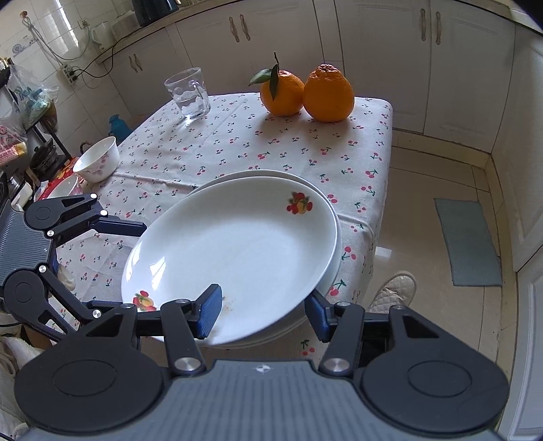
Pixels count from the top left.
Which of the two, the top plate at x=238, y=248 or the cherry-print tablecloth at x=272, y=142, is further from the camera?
cherry-print tablecloth
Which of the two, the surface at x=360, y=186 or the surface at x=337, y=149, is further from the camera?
surface at x=337, y=149
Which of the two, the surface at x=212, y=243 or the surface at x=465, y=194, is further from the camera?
surface at x=465, y=194
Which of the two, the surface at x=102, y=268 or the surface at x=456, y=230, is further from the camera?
surface at x=456, y=230
